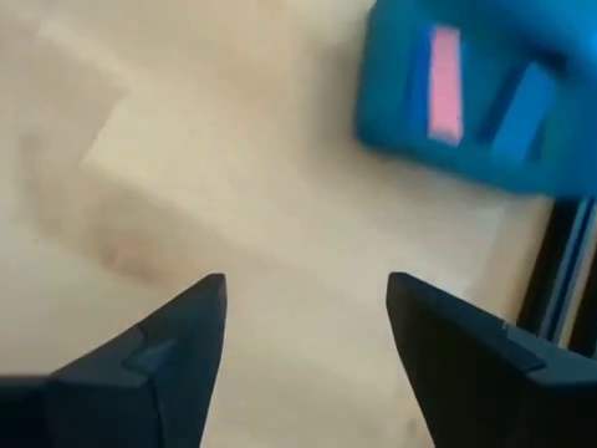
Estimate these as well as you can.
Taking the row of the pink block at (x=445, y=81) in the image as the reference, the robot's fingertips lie below it.
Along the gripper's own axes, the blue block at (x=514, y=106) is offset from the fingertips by 160 millimeters right, 34 millimeters up and 209 millimeters forward.
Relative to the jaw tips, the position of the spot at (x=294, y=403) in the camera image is lower.
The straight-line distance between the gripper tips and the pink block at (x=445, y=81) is 192 millimeters.
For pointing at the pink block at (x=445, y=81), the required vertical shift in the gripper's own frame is up.
